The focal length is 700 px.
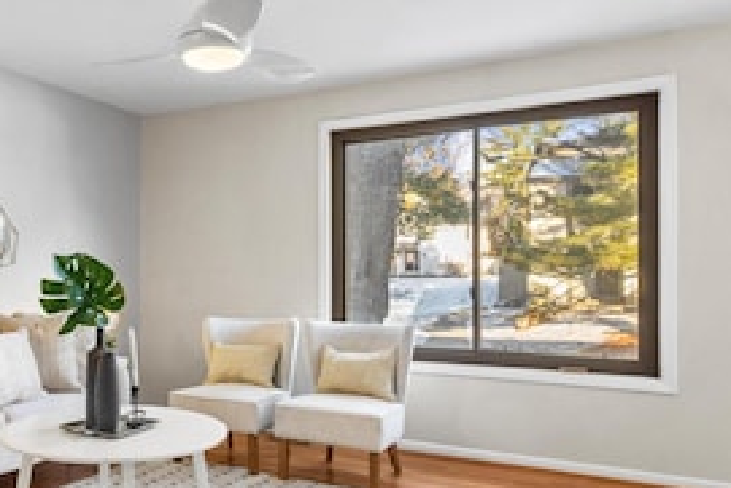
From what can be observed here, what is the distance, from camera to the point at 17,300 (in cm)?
418

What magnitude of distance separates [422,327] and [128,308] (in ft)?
7.23

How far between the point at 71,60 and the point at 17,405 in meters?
2.10

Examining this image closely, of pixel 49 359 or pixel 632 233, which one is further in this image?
pixel 632 233

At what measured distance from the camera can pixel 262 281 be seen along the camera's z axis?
16.5 feet

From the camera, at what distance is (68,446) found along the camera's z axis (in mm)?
2370

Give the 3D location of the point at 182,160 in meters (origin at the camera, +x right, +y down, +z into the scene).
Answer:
(-1.46, -0.66, 5.31)

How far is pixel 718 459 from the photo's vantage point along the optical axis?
4161mm

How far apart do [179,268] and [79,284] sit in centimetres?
258

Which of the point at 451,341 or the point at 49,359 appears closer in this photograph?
the point at 49,359

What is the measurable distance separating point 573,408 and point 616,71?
6.28 feet

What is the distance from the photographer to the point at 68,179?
4639 mm

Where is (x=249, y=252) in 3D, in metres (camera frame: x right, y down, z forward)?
(-0.88, 0.06, 5.08)

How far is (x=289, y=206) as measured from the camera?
16.5ft

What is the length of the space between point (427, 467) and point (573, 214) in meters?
1.73

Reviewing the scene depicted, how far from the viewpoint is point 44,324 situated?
3786 millimetres

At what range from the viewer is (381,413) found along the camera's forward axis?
367 cm

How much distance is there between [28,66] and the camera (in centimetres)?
404

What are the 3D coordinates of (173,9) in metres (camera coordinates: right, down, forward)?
(-0.97, -1.17, 3.39)

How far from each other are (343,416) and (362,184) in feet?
6.26

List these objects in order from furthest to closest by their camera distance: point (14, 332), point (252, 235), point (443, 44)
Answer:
point (252, 235) → point (443, 44) → point (14, 332)

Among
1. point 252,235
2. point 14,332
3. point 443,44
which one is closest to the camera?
point 14,332
